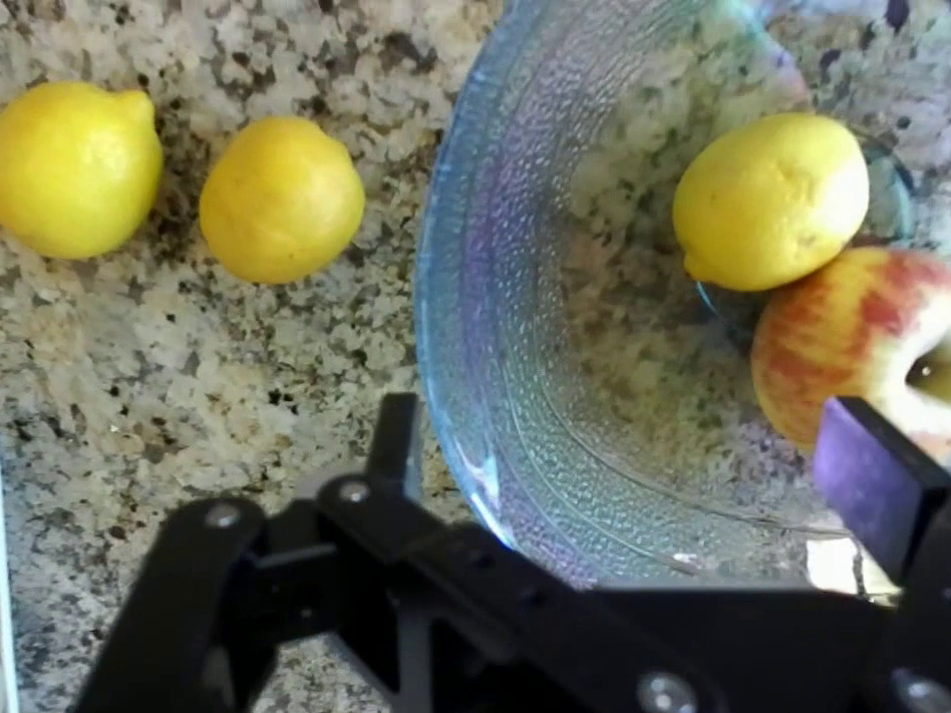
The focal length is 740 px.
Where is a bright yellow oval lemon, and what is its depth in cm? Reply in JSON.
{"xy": [771, 201], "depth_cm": 24.2}
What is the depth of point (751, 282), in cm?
25.6
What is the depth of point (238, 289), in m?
0.325
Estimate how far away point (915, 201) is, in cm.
29.6
